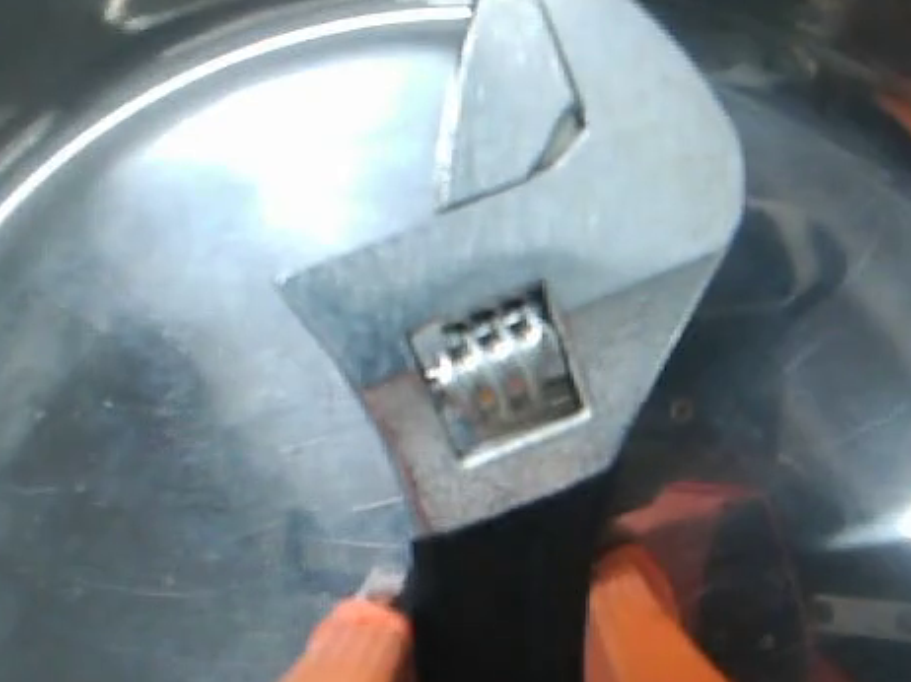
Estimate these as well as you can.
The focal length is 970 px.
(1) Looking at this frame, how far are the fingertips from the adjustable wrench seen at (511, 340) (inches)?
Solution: Right now, the adjustable wrench seen at (511, 340) is 1.6 in from the gripper tips.
